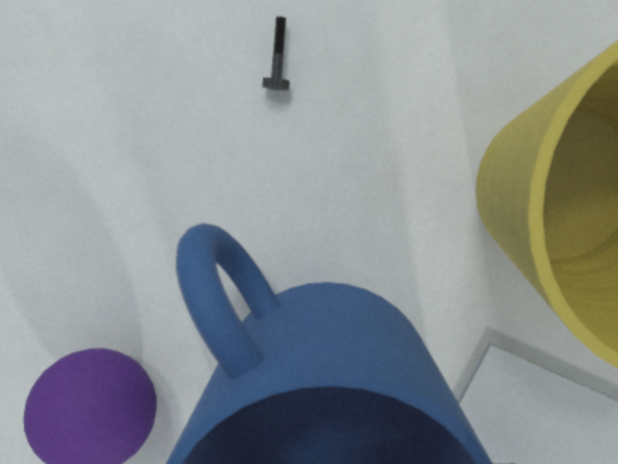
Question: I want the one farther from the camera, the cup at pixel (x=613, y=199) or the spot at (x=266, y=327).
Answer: The cup at pixel (x=613, y=199).

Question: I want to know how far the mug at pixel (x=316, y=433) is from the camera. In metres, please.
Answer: 0.203 metres.

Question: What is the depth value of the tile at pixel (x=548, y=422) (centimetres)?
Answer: 20.1 centimetres.

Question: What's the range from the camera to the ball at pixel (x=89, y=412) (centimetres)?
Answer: 16.6 centimetres.

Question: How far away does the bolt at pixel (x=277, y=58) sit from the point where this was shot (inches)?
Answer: 7.2 inches.

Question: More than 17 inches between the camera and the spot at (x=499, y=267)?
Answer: No.

